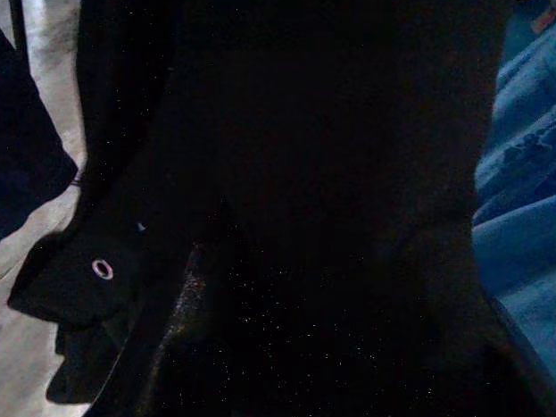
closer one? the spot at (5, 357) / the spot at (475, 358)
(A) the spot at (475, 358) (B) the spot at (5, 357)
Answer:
(A) the spot at (475, 358)
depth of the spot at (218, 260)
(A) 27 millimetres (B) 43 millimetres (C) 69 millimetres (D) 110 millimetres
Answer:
(C) 69 millimetres
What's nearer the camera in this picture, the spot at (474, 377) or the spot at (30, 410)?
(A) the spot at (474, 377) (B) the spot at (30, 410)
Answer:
(A) the spot at (474, 377)
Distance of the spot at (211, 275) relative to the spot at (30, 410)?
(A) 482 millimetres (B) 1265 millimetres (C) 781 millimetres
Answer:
(C) 781 millimetres
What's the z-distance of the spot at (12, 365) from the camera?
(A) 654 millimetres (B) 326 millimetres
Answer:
(A) 654 millimetres
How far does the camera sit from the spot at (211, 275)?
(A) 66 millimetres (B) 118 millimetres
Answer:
(A) 66 millimetres
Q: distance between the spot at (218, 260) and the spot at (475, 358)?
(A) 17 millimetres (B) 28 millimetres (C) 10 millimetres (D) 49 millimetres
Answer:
(D) 49 millimetres
